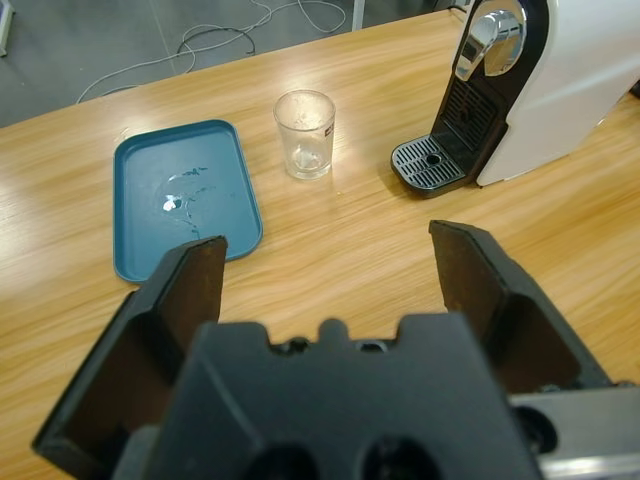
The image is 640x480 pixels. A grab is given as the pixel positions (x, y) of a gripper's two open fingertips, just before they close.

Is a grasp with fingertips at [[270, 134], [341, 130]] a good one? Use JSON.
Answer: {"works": true}

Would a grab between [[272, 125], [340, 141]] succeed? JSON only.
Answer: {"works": true}

